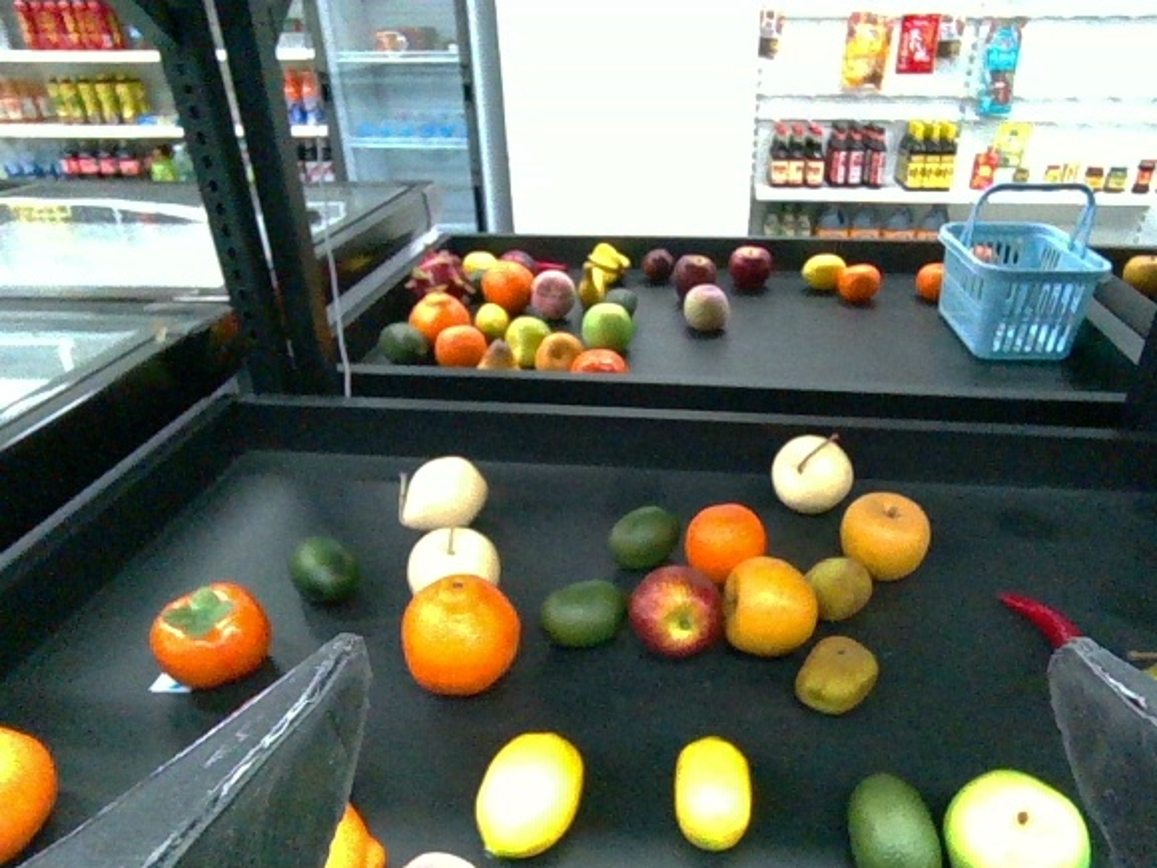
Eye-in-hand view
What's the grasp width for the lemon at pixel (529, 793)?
approximately 71 millimeters
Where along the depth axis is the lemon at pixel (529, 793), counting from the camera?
approximately 529 millimeters
